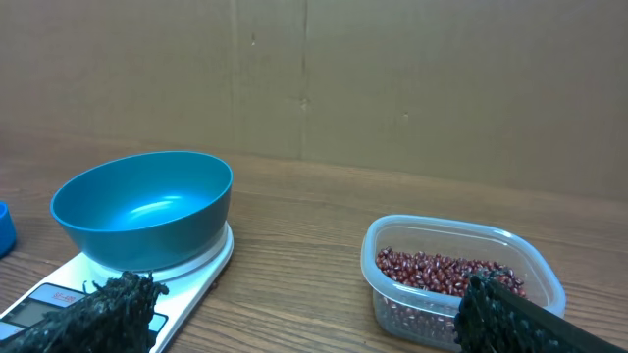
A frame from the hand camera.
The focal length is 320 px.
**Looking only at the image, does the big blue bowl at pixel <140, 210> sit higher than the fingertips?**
Yes

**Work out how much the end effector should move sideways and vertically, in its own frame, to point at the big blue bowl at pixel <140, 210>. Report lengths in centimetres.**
Left by 21.0 cm, down by 12.9 cm

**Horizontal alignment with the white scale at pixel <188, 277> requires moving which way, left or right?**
Left

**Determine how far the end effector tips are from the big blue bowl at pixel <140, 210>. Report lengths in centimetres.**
About 35.8 cm

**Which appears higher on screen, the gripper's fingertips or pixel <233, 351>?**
The gripper's fingertips

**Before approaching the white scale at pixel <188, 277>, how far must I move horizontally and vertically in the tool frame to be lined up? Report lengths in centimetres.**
Left by 12.3 cm, down by 15.3 cm

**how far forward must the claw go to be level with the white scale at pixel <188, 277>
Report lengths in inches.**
About 6.8 in

